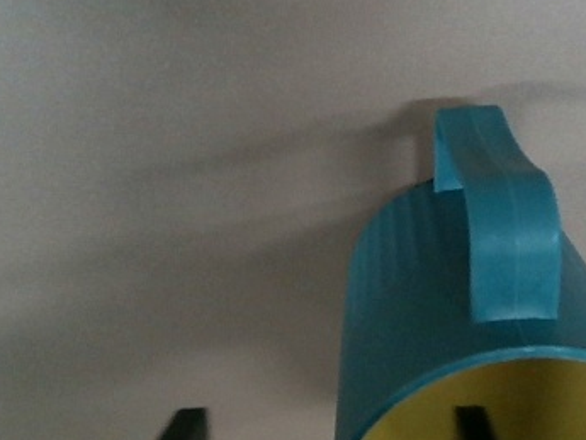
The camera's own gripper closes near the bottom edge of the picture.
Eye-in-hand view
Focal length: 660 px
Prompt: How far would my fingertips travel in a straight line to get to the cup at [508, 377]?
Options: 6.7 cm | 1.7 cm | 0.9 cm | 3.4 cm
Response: 6.7 cm

